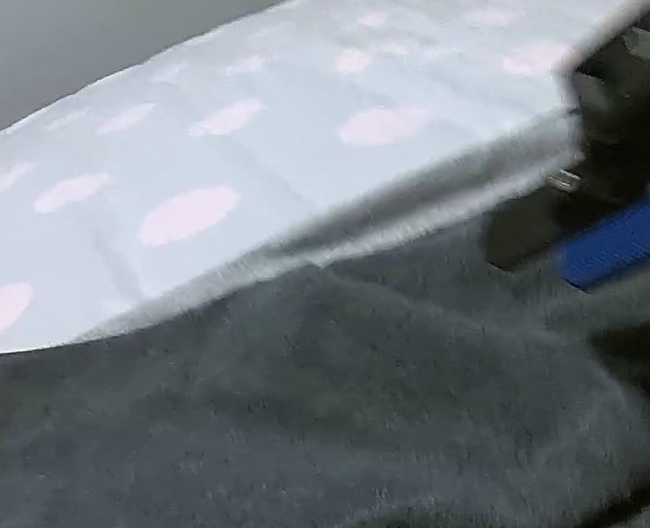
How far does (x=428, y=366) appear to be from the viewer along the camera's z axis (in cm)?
20.7

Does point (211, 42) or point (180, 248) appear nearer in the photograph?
point (180, 248)

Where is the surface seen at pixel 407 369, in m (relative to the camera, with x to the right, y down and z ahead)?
(0.026, 0.033, 0.208)

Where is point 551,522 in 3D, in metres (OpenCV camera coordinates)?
(0.055, 0.062, 0.149)

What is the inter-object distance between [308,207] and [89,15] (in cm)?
159.9

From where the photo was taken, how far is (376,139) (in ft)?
1.407

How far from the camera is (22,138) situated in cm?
83.6

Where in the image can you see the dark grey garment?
(256, 427)

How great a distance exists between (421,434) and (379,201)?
188 millimetres

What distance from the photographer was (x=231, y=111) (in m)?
0.580

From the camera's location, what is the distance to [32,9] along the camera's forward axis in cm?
162.3

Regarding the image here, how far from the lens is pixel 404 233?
32.4 cm

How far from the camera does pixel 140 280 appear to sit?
1.214 feet

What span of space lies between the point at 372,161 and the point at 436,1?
41.6 centimetres

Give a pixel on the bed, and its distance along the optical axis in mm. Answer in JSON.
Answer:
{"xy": [74, 171], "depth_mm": 598}

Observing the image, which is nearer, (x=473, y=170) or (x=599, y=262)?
(x=599, y=262)

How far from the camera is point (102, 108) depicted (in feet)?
2.575

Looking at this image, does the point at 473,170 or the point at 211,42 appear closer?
the point at 473,170

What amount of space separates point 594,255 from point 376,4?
2.301ft
